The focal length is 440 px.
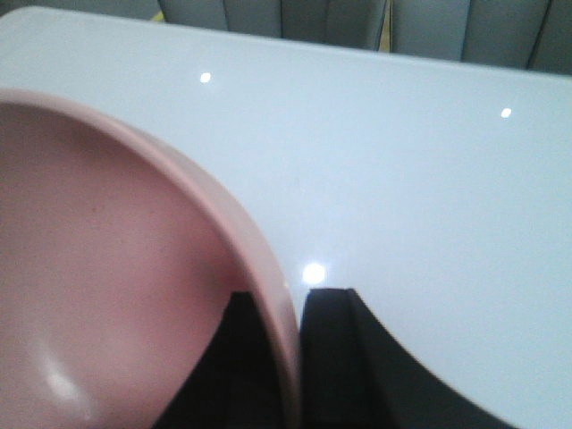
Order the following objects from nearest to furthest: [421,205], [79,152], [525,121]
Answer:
[79,152], [421,205], [525,121]

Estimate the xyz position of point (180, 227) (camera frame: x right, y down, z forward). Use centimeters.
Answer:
(-3.4, 0.7, 13.6)

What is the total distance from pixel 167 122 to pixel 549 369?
0.462m

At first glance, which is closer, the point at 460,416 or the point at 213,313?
the point at 460,416

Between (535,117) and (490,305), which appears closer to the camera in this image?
(490,305)

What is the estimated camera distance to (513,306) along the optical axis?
0.348 m

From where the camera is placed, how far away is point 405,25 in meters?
0.719

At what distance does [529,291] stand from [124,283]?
32.5 cm

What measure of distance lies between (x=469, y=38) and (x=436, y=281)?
1.789ft

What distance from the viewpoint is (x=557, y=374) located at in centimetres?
31.3

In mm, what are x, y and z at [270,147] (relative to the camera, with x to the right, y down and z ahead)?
(-22, -66, 494)

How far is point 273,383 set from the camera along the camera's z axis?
0.260 feet

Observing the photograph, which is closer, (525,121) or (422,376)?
(422,376)

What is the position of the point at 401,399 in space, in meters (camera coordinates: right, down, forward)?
(0.018, 0.030, 0.069)

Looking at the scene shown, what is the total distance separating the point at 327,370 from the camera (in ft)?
0.274

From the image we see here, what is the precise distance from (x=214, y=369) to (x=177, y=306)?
68 millimetres

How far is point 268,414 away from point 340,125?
45.2 cm

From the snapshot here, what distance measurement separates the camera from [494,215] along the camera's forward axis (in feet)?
1.314

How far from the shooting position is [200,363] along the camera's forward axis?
0.272 ft

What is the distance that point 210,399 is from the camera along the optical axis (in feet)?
0.239

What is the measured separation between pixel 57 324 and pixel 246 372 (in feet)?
0.312

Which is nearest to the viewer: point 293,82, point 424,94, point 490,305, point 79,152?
point 79,152

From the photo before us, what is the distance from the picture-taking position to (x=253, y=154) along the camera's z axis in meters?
0.491
